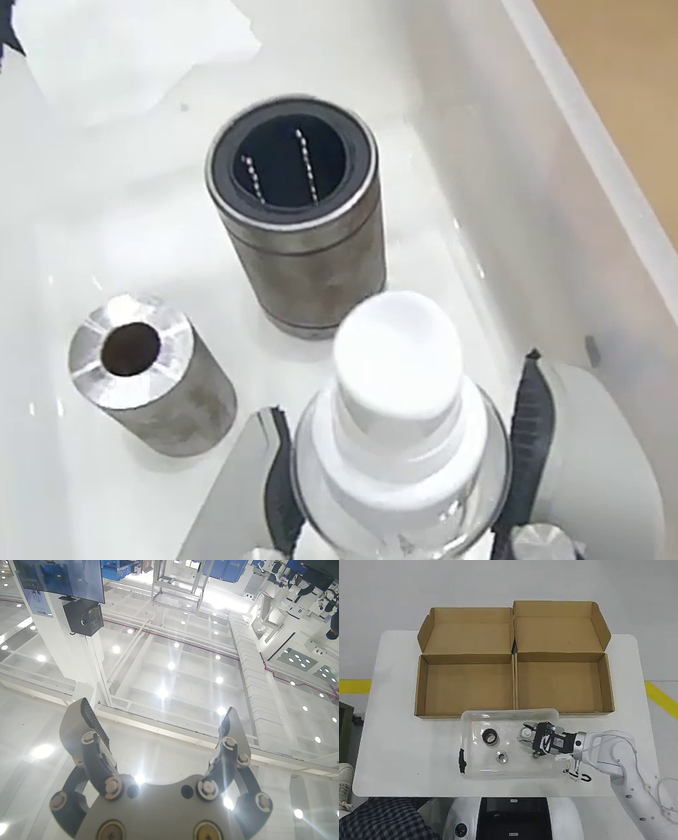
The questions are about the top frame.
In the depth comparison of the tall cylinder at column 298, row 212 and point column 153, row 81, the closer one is the tall cylinder at column 298, row 212.
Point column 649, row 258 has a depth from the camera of 13.8 cm.
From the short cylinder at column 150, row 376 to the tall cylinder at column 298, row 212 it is 6.4 cm.
